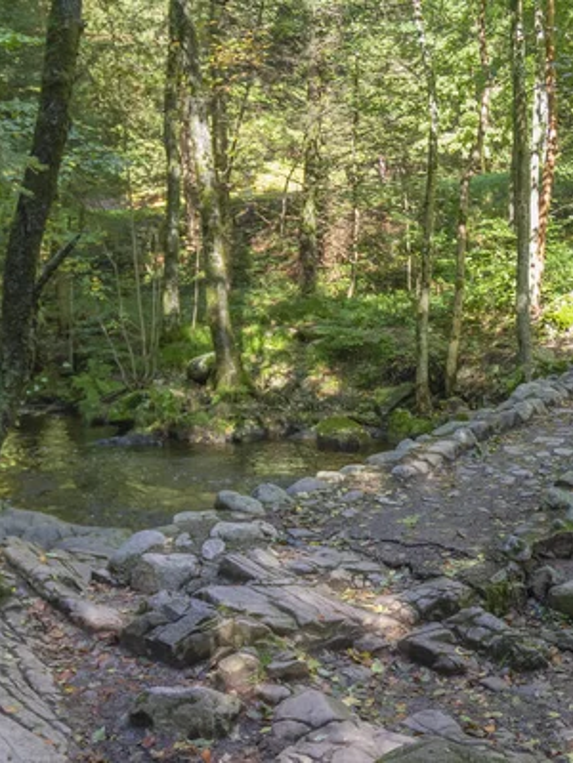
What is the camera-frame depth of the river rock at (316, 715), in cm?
341.6
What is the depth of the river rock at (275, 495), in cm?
675.4
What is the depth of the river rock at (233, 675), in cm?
367.2
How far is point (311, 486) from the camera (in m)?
7.047
